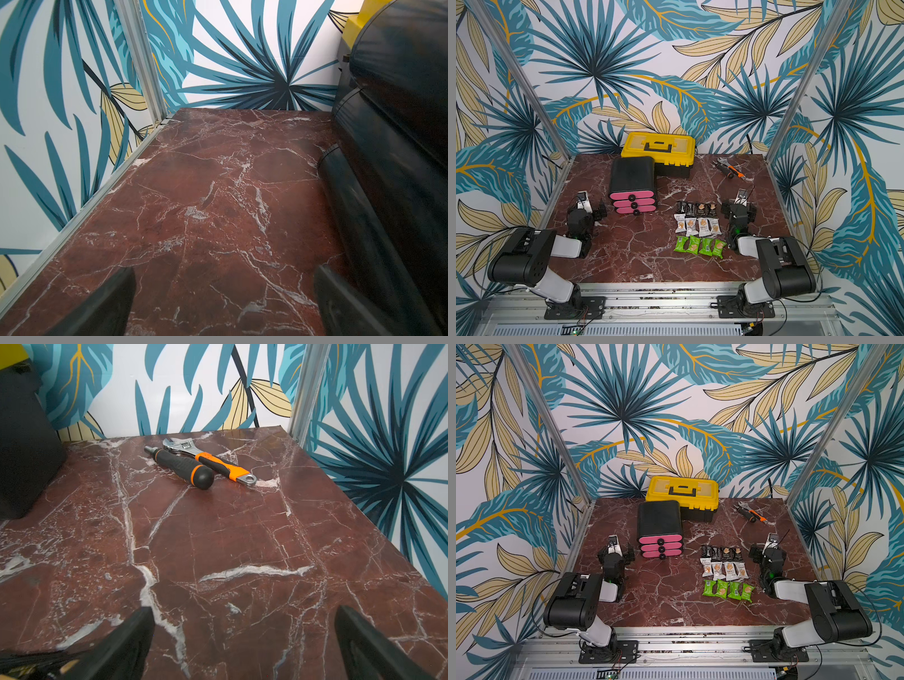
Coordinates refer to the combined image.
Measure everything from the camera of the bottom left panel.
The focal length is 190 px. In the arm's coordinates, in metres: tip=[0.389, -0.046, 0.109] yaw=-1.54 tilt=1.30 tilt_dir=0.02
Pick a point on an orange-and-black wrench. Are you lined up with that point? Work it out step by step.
Orange-and-black wrench: pixel (211, 458)
Going straight down, the gripper lands at: (236, 664)
Error right in the picture ≈ -0.056 m
Error up in the picture ≈ 0.265 m
Picture right, in the arm's axes = (cos(yaw), sin(yaw)) = (cos(-1.54), sin(-1.54)) = (0.031, -1.000)
Picture up, in the arm's axes = (-sin(yaw), cos(yaw)) = (1.000, 0.031)
Move = error right * picture right + error up * picture up = -0.056 * (0.031, -1.000) + 0.265 * (1.000, 0.031) = (0.263, 0.064) m
Target = tip + move = (0.389, -0.046) + (0.263, 0.064) = (0.652, 0.018) m
Distance to move = sqrt(0.263^2 + 0.064^2) = 0.271 m
Lined up (within 0.02 m)? 0.271 >= 0.02, so no
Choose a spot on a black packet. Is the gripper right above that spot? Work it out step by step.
Black packet: pixel (19, 663)
Going straight down, the gripper lands at: (236, 664)
Error right in the picture ≈ -0.163 m
Error up in the picture ≈ -0.006 m
Picture right, in the arm's axes = (cos(yaw), sin(yaw)) = (cos(-1.54), sin(-1.54)) = (0.031, -1.000)
Picture up, in the arm's axes = (-sin(yaw), cos(yaw)) = (1.000, 0.031)
Move = error right * picture right + error up * picture up = -0.163 * (0.031, -1.000) + (-0.006) * (1.000, 0.031) = (-0.011, 0.163) m
Target = tip + move = (0.389, -0.046) + (-0.011, 0.163) = (0.378, 0.117) m
Distance to move = sqrt((-0.011)^2 + 0.163^2) = 0.163 m
Lined up (within 0.02 m)? 0.163 >= 0.02, so no
